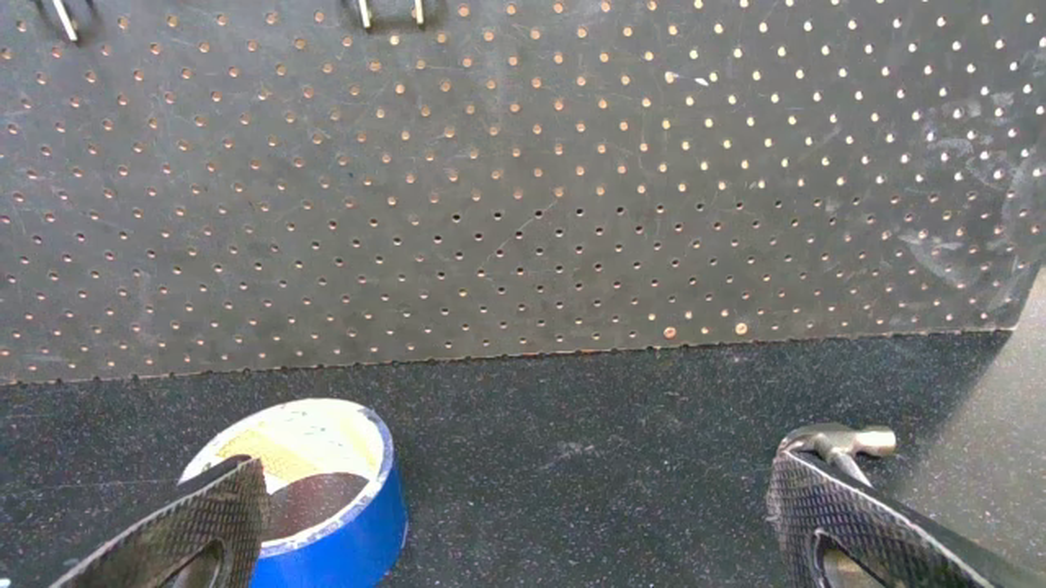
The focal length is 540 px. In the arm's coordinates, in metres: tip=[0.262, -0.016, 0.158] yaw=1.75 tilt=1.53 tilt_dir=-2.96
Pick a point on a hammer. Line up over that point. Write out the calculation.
Hammer: pixel (834, 438)
Where the gripper would land: below the picture
Error right in the picture: about 0.160 m
Error up in the picture: about 0.140 m
Picture right, in the arm's axes = (cos(yaw), sin(yaw)) = (cos(1.75), sin(1.75)) = (-0.178, 0.984)
Picture up, in the arm's axes = (-sin(yaw), cos(yaw)) = (-0.984, -0.178)
Move = error right * picture right + error up * picture up = 0.160 * (-0.178, 0.984) + 0.140 * (-0.984, -0.178) = (-0.166, 0.133) m
Target = tip + move = (0.262, -0.016) + (-0.166, 0.133) = (0.096, 0.117) m
Distance to move = sqrt((-0.166)^2 + 0.133^2) = 0.213 m
Already lined up (within 0.02 m)? 0.213 >= 0.02, so no
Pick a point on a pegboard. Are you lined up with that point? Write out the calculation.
Pegboard: pixel (531, 177)
Where the gripper would land: below the picture
Error right in the picture: about 0.001 m
Error up in the picture: about 0.240 m
Picture right, in the arm's axes = (cos(yaw), sin(yaw)) = (cos(1.75), sin(1.75)) = (-0.178, 0.984)
Picture up, in the arm's axes = (-sin(yaw), cos(yaw)) = (-0.984, -0.178)
Move = error right * picture right + error up * picture up = 0.001 * (-0.178, 0.984) + 0.240 * (-0.984, -0.178) = (-0.236, -0.042) m
Target = tip + move = (0.262, -0.016) + (-0.236, -0.042) = (0.026, -0.058) m
Distance to move = sqrt((-0.236)^2 + (-0.042)^2) = 0.240 m
Lined up (within 0.02 m)? 0.240 >= 0.02, so no
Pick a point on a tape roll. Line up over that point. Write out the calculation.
Tape roll: pixel (317, 440)
Where the gripper would land: below the picture
Error right in the picture: about -0.114 m
Error up in the picture: about 0.134 m
Picture right, in the arm's axes = (cos(yaw), sin(yaw)) = (cos(1.75), sin(1.75)) = (-0.178, 0.984)
Picture up, in the arm's axes = (-sin(yaw), cos(yaw)) = (-0.984, -0.178)
Move = error right * picture right + error up * picture up = -0.114 * (-0.178, 0.984) + 0.134 * (-0.984, -0.178) = (-0.112, -0.136) m
Target = tip + move = (0.262, -0.016) + (-0.112, -0.136) = (0.150, -0.152) m
Distance to move = sqrt((-0.112)^2 + (-0.136)^2) = 0.176 m
Already lined up (within 0.02 m)? 0.176 >= 0.02, so no
